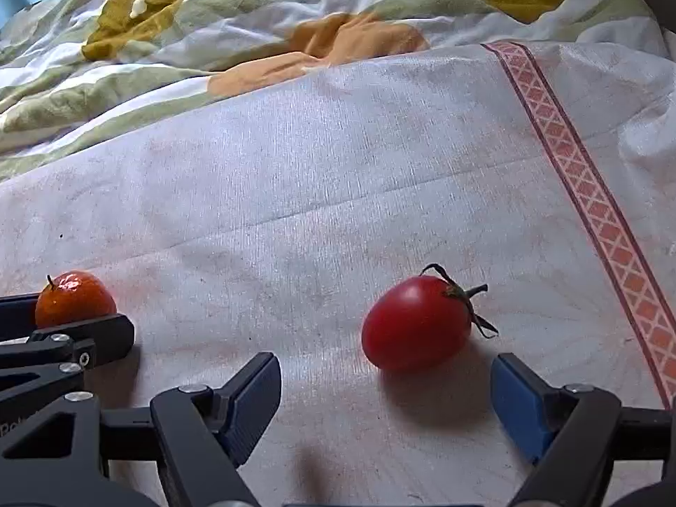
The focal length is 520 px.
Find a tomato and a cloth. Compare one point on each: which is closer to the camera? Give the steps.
Tomato: at (417, 325), depth: about 16.0 cm
Cloth: at (305, 202), depth: about 23.3 cm
Compare the depths: 16.0 < 23.3
Answer: tomato
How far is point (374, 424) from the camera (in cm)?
16.4
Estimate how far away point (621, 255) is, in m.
0.185
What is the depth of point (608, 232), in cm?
19.3
